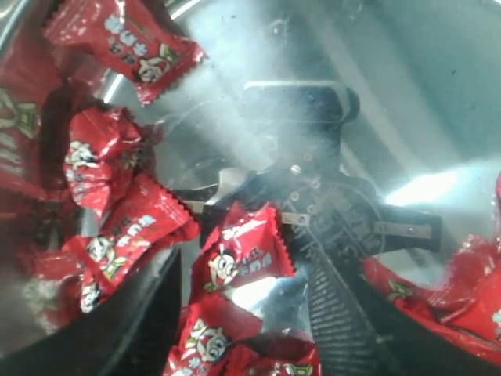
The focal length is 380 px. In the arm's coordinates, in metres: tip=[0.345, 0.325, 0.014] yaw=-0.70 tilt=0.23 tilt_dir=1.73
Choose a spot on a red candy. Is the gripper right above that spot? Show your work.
Red candy: pixel (243, 259)
Where the gripper would land: (252, 260)
Offset right in the image ≈ -0.003 m
Offset up in the image ≈ 0.000 m
Image right, in the arm's axes = (cos(yaw), sin(yaw)) = (cos(-0.70), sin(-0.70)) = (0.765, -0.644)
Image up, in the arm's axes = (-sin(yaw), cos(yaw)) = (0.644, 0.765)
Move = offset right × image right + offset up × image up = -0.003 × (0.765, -0.644) + 0.000 × (0.644, 0.765) = (-0.002, 0.002) m
New position = tip + move = (0.345, 0.325) + (-0.002, 0.002) = (0.343, 0.327) m
Length of the move = √((-0.002)² + 0.002²) = 0.003 m
Lined up (within 0.02 m)? 0.003 < 0.02, so yes
